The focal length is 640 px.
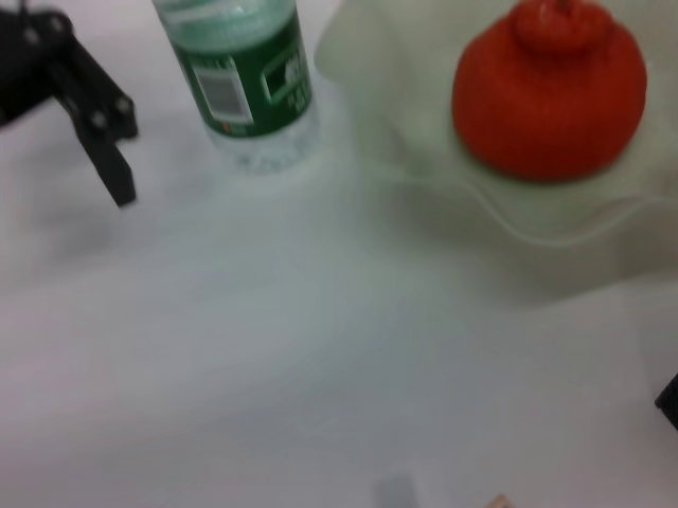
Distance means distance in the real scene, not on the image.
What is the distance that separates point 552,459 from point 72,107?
0.729ft

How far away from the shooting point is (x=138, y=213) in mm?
333

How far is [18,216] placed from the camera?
1.113 ft

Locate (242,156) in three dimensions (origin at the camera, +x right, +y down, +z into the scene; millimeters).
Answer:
(-53, -51, 329)

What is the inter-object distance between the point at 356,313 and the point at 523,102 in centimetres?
12.1

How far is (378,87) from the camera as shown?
1.048ft

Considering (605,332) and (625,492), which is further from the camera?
(605,332)

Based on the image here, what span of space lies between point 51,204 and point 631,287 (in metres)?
0.29

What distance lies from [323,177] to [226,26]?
95 mm

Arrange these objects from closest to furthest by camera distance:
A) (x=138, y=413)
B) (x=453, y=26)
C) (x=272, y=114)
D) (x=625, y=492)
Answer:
(x=625, y=492) < (x=138, y=413) < (x=272, y=114) < (x=453, y=26)

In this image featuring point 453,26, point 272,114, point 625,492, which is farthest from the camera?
point 453,26

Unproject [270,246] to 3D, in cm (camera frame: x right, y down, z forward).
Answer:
(-3.7, -0.4, 31.3)

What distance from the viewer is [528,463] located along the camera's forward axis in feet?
0.80

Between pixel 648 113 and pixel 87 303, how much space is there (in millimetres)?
288

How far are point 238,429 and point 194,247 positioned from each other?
9.8 cm

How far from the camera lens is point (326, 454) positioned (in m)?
0.25

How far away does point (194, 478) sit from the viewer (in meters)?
0.25

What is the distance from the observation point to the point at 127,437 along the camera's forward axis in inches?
10.38

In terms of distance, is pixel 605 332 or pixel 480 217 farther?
pixel 480 217

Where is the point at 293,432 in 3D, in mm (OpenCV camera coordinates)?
(-21, 71, 258)

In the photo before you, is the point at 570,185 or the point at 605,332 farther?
the point at 570,185

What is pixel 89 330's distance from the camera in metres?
0.29

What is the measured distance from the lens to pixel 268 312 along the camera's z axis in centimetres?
29.1
